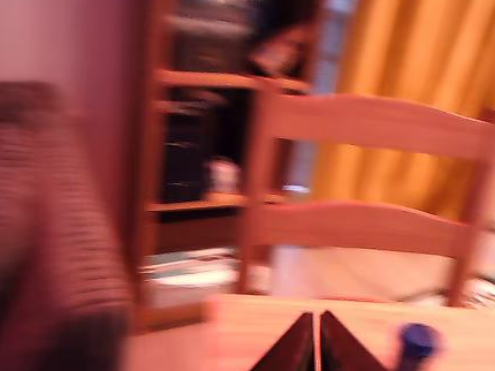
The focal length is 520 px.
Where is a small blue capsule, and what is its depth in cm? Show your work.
Location: (418, 350)
Opposite edges: (399, 353), (432, 356)
Size in pixels = √((432 − 399)² + (356 − 353)²) = 33 px
Physical size ≈ 2.5 cm
Distance from the camera = focal length × physical size / size in pixels = 520 × 2.5 / 33 = 39.4 cm
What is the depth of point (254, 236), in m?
0.620
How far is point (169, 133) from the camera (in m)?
1.213
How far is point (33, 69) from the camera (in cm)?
118.6
